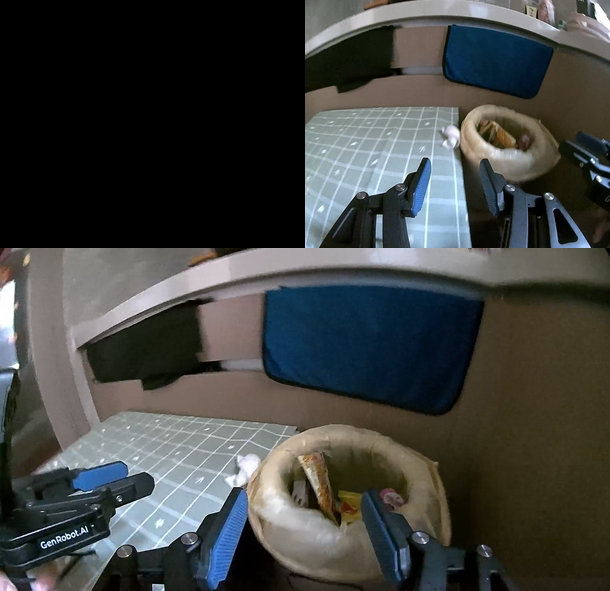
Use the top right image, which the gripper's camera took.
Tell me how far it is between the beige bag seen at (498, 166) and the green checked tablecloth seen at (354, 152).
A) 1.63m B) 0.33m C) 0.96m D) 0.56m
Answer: B
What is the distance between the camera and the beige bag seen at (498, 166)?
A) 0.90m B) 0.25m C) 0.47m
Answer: B
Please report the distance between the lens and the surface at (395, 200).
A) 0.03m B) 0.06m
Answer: B
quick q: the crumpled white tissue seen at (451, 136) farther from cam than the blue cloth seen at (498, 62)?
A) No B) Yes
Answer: A
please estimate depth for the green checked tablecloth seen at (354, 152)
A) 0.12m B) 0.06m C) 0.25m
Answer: C
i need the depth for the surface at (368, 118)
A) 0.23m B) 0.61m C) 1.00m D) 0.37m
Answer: D
